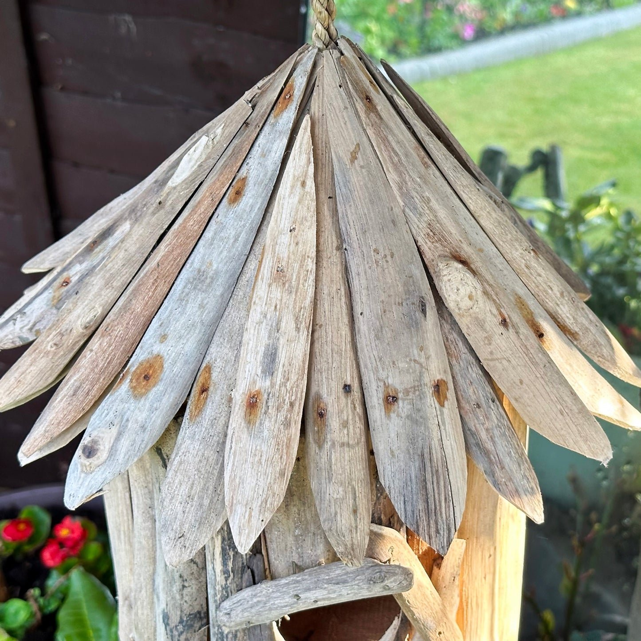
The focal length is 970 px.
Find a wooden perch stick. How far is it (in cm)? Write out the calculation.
Pixel: (312, 591)
Opposite edges: (218, 613), (410, 570)
Size in the image = sqrt((410 - 218)^2 + (613 - 570)^2) = 197 px
True size ≈ 9.1 cm
Distance from the camera = focal length * true size / size in the image = 970 * 9.1 / 197 = 44.8 cm
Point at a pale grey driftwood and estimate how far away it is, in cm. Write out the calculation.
Pixel: (395, 336)
Opposite edges: (329, 56), (445, 548)
Size in the image = sqrt((445 - 329)^2 + (548 - 56)^2) = 505 px
True size ≈ 21.3 cm
Distance from the camera = focal length * true size / size in the image = 970 * 21.3 / 505 = 40.9 cm
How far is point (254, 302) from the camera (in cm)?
41.6
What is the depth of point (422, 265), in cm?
42.2
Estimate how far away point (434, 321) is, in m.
0.415
